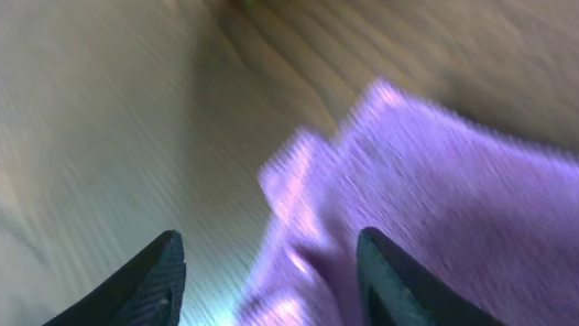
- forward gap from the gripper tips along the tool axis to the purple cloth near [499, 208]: 5.1 centimeters
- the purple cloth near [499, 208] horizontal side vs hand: Right
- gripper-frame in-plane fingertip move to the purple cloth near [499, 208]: 9.9 centimeters right, 2.3 centimeters down
